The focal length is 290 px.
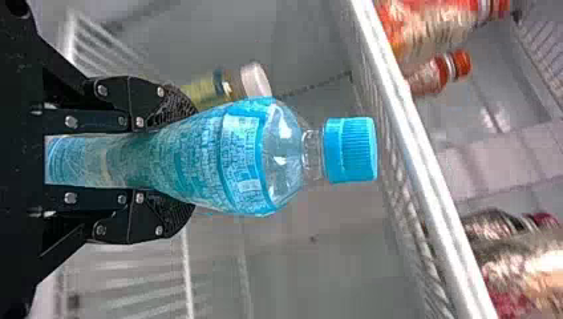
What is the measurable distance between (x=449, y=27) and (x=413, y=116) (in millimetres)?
144

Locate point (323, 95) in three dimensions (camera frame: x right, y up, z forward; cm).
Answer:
(7.3, 12.4, 56.7)

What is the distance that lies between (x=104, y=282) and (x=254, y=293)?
0.304 metres

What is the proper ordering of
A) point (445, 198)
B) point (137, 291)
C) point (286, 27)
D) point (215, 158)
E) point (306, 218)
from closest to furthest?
point (215, 158)
point (445, 198)
point (137, 291)
point (286, 27)
point (306, 218)

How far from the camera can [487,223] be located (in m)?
0.289

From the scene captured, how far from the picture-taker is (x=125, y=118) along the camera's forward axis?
0.437 feet

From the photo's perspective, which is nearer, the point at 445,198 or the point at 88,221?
the point at 88,221

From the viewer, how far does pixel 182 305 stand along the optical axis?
13.90 inches

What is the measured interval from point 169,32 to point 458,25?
33.4 centimetres

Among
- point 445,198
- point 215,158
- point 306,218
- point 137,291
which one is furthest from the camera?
point 306,218

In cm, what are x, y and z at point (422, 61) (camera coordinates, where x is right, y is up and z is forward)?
(14.0, 9.8, 29.3)

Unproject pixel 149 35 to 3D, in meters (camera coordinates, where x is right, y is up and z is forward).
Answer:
(-0.179, 0.161, 0.375)

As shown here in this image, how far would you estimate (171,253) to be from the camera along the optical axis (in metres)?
0.358

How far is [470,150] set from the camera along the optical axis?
0.460m

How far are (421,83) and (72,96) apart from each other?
364 millimetres

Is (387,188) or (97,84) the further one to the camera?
(387,188)

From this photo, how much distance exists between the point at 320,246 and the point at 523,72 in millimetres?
455

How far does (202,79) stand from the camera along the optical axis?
28.8 centimetres

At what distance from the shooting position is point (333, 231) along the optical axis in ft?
1.667

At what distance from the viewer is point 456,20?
0.810ft

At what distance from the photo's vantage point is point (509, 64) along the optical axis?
493 millimetres

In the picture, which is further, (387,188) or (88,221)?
(387,188)

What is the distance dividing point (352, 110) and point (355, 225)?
8.40 inches
